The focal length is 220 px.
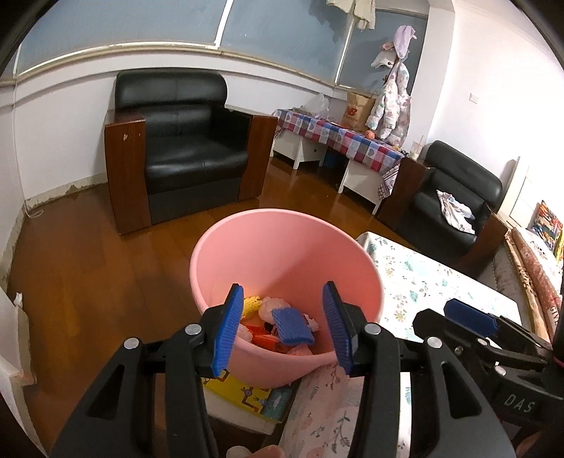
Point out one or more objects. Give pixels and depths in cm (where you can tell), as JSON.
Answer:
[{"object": "yellow foam net", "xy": [252, 304]}, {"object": "checkered side table", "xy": [338, 136], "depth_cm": 158.7}, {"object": "pink bin", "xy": [282, 253], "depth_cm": 35.6}, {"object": "yellow book", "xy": [246, 393], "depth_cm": 29.5}, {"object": "black armchair", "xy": [182, 141], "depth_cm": 106.3}]

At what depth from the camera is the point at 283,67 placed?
61.87 inches

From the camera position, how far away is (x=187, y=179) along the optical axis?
3.014 feet

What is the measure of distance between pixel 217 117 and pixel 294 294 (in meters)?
1.255

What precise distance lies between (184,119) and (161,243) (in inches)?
31.13

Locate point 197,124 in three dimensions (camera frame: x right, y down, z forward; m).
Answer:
(-0.552, -0.694, 1.195)

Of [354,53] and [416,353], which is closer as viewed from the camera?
[416,353]

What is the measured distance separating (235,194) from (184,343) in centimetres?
122.3

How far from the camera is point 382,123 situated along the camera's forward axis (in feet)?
5.082

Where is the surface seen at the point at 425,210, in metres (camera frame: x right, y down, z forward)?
(0.954, -0.141, 1.218)

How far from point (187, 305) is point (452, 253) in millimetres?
1543

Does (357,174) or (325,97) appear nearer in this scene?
(357,174)

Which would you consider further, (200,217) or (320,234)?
(200,217)

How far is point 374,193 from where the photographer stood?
1.574m

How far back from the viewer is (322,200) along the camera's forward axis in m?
1.621

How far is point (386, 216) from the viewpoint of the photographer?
1.484 meters

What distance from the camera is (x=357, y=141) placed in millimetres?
1486

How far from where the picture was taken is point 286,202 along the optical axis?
57.50 inches
